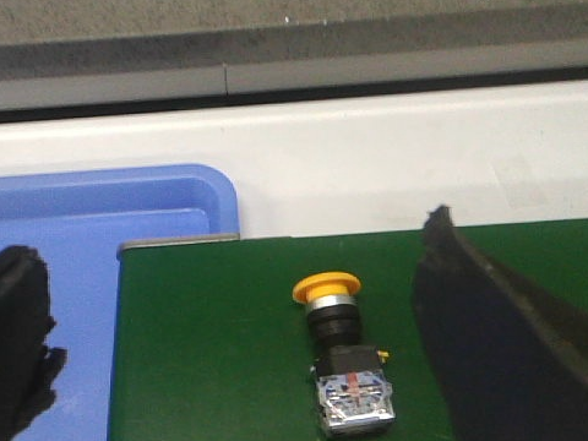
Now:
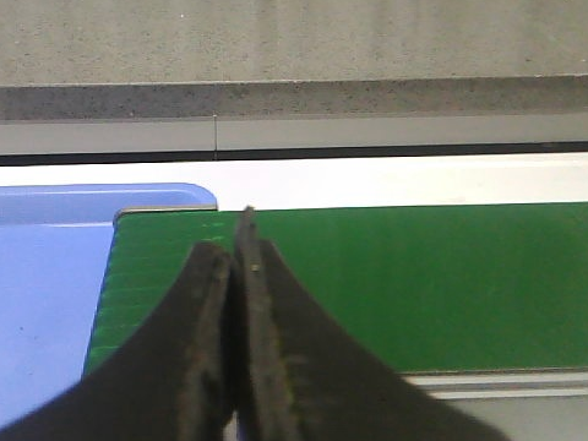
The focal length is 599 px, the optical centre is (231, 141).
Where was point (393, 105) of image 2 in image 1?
[446, 41]
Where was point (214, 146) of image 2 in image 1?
[226, 91]
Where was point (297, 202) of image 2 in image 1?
[326, 168]
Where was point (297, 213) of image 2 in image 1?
[335, 239]
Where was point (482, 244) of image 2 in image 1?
[561, 285]
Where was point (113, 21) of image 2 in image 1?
out of view
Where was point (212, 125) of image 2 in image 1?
[221, 72]
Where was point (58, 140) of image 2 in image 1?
[38, 96]
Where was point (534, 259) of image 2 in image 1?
out of view
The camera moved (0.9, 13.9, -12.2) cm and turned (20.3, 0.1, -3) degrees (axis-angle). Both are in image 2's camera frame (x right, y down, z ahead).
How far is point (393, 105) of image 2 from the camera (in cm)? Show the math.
Same point in image 1: (446, 41)
Lens distortion: small
With the camera's turn undone = (446, 41) rotated by (-20.3, -0.1, 3) degrees = (446, 267)
Disparity in y = 267 - 105 = 162 px
Pixels from centre = 267 - 141 = 126 px
Depth = (focal length * move down - pixels from centre * move ahead) / disparity = (599 * 13.9 - 126 * (-12.2)) / 162 = (8326.1 - (-1537.2)) / 162 = 9863.3 / 162 = 60.9 cm
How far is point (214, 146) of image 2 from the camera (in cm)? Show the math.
Same point in image 1: (226, 91)
Lens distortion: small
With the camera's turn undone = (226, 91) rotated by (-20.3, -0.1, 3) degrees = (222, 307)
Disparity in y = 307 - 146 = 161 px
Pixels from centre = 307 - 141 = 166 px
Depth = (focal length * move down - pixels from centre * move ahead) / disparity = (599 * 13.9 - 166 * (-12.2)) / 161 = (8326.1 - (-2025.2)) / 161 = 10351.3 / 161 = 64.3 cm
